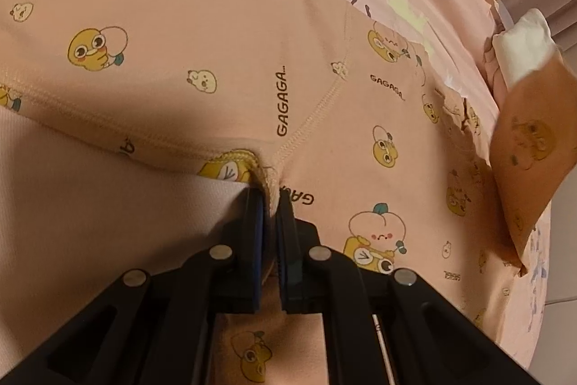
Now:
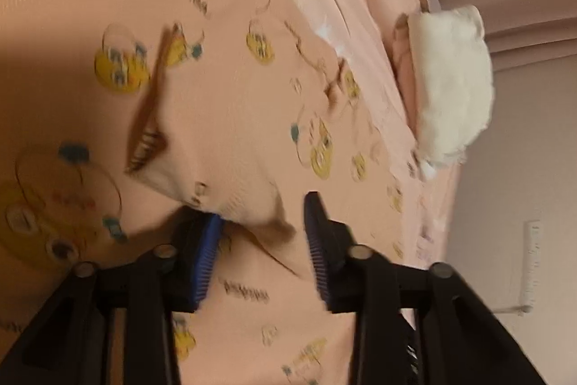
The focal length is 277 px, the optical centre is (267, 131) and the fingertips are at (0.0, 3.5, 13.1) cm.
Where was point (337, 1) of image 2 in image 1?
[447, 49]
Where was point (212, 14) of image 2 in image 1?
[405, 98]
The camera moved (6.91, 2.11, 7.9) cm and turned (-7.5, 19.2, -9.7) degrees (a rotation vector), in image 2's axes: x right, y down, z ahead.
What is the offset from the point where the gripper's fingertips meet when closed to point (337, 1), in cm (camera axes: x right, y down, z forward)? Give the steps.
Match in image 1: (447, 49)
Lens distortion: too large to triangulate
Estimated depth ≈ 25.8 cm
Right of the camera ≈ 7.3 cm
Down from the camera ≈ -13.5 cm
From the fingertips = (right, down, depth) - fingertips = (7.3, -13.5, 25.8) - (0.0, 3.5, 13.1) = (7.3, -17.0, 12.7) cm
If I closed now, would that point be between the fingertips? no
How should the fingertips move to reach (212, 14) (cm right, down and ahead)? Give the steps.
Match in image 1: (405, 98)
Lens distortion: too large to triangulate
Estimated depth ≈ 12.9 cm
Right of the camera ≈ -2.8 cm
Down from the camera ≈ -5.9 cm
From the fingertips = (right, down, depth) - fingertips = (-2.8, -5.9, 12.9) - (0.0, 3.5, 13.1) = (-2.8, -9.4, -0.2) cm
If I closed now, would that point be between the fingertips? no
